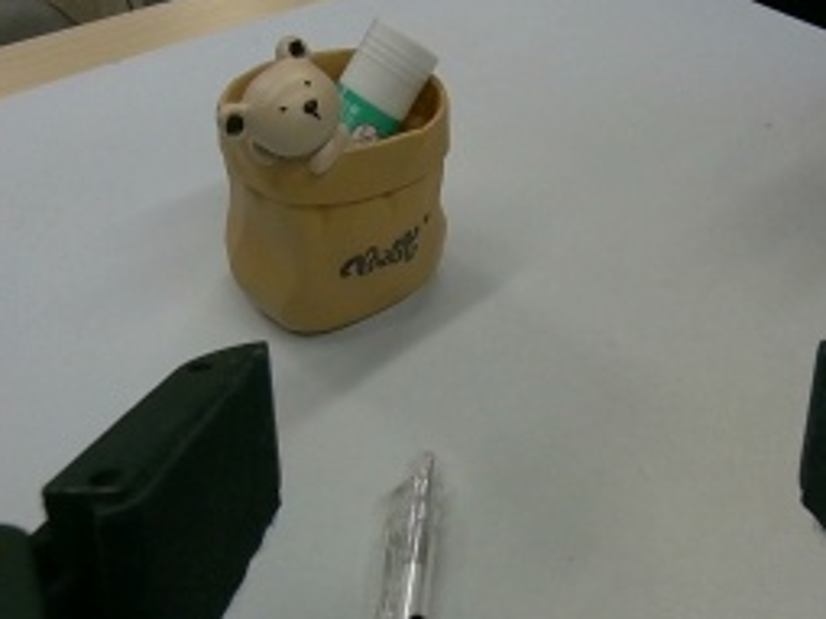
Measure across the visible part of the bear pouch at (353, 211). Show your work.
Real size: about 8.0 cm
Opposite edges: (228, 250), (439, 186)
Apparent size = sqrt((439 - 228)^2 + (250 - 186)^2) = 220 px
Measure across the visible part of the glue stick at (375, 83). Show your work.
Real size: about 2.3 cm
Opposite edges: (348, 68), (410, 104)
Apparent size = sqrt((410 - 348)^2 + (104 - 68)^2) = 72 px
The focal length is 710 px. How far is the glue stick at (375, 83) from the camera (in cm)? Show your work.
Depth = focal length * real size / apparent size = 710 * 2.3 / 72 = 22.7 cm
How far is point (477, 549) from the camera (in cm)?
21.5
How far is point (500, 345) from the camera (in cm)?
27.2
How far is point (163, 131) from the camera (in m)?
0.348
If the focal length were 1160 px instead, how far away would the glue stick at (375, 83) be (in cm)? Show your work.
Depth = focal length * real size / apparent size = 1160 * 2.3 / 72 = 37.1 cm
